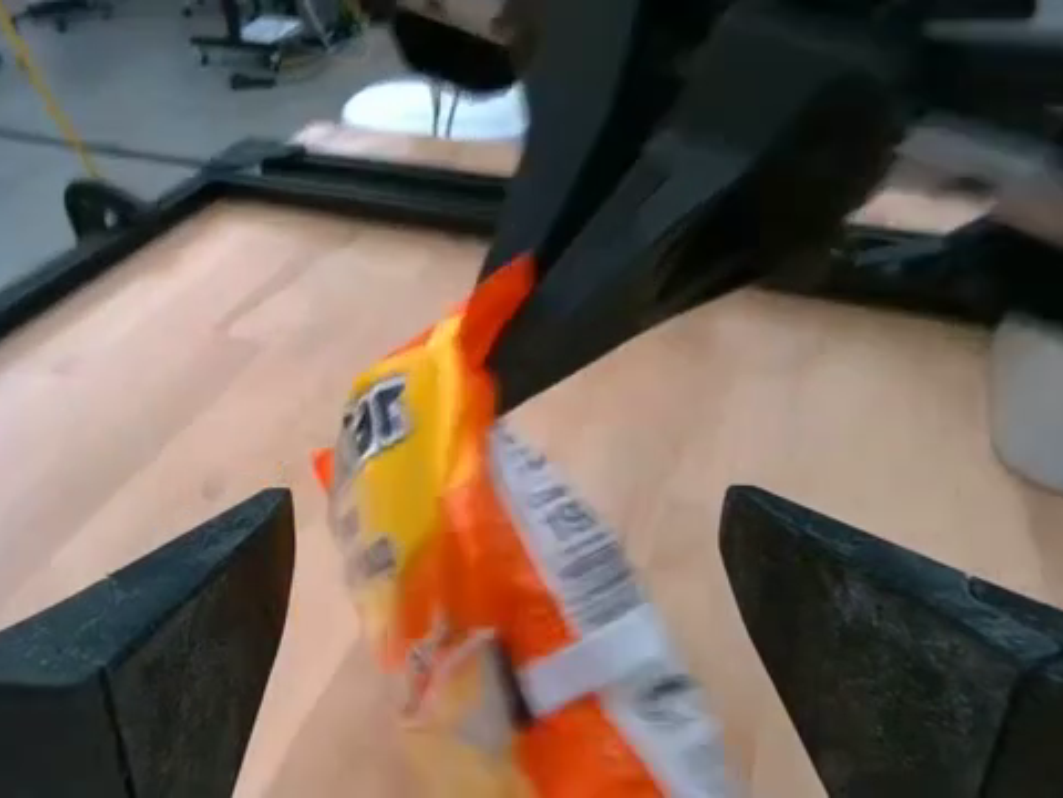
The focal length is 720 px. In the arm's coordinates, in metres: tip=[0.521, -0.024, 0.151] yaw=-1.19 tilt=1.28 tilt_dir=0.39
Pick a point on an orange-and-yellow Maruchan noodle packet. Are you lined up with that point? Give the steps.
Orange-and-yellow Maruchan noodle packet: at (541, 686)
Spot straight below the gripper: (513, 531)
Error right in the image ≈ 0.002 m
Error up in the image ≈ -0.021 m
Image right, in the arm's axes = (cos(yaw), sin(yaw)) = (cos(-1.19), sin(-1.19)) = (0.372, -0.928)
Image up, in the arm's axes = (-sin(yaw), cos(yaw)) = (0.928, 0.372)
Move = error right * image right + error up * image up = 0.002 * (0.372, -0.928) + (-0.021) * (0.928, 0.372) = (-0.019, -0.010) m
Goal = tip + move = (0.521, -0.024) + (-0.019, -0.010) = (0.502, -0.034) m
Length of the move = sqrt((-0.019)^2 + (-0.010)^2) = 0.021 m
Lined up (within 0.02 m)? 0.021 >= 0.02, so no
